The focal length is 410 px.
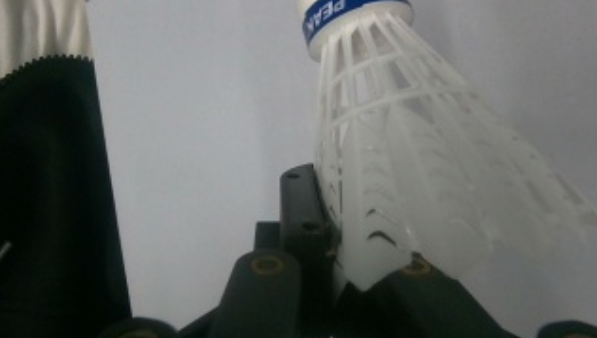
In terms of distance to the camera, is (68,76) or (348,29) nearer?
(348,29)

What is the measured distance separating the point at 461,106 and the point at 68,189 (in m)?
0.199

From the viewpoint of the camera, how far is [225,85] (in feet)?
0.578

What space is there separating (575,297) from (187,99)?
0.173 m

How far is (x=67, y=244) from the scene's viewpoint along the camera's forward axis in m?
0.203

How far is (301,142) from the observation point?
0.172 metres

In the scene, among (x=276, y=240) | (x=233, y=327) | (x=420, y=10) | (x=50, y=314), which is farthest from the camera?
(x=50, y=314)

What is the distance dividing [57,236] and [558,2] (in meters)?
0.241

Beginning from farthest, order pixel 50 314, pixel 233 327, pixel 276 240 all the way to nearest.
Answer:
1. pixel 50 314
2. pixel 276 240
3. pixel 233 327

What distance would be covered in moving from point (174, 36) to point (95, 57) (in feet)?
0.134

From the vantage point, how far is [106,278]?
0.215m

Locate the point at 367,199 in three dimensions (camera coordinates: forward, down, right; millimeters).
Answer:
(71, 5, 12)

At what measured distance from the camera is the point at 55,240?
0.663 ft

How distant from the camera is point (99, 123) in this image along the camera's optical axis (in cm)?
20.9

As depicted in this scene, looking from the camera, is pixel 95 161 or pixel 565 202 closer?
pixel 565 202

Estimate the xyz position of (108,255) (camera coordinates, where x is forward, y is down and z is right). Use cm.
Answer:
(21.5, 4.7, -10.3)

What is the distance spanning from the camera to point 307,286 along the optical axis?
7.6 centimetres

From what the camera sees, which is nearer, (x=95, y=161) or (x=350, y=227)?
(x=350, y=227)

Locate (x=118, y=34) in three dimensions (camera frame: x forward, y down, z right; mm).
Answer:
(183, -61, -82)

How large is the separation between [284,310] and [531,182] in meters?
0.043

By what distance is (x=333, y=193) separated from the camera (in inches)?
3.10

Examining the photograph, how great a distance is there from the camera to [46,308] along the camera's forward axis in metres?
0.200

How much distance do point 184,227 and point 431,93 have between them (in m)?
0.143
